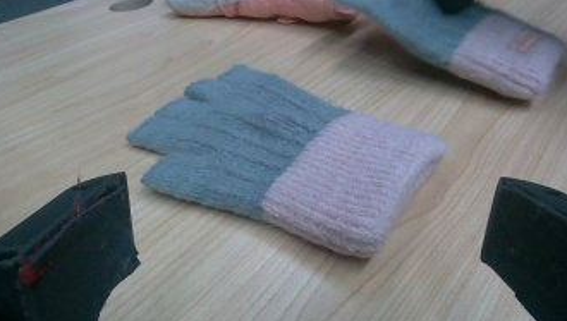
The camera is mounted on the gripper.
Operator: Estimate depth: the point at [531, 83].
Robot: About 22.0 cm
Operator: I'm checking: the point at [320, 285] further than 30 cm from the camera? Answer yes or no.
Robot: No
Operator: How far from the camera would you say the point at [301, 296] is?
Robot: About 13.6 cm
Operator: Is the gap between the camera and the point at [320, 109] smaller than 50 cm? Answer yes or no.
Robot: Yes
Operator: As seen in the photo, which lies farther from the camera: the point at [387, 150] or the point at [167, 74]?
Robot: The point at [167, 74]
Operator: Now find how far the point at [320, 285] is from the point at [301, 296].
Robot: About 0.8 cm
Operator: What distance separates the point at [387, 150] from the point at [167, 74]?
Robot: About 18.8 cm
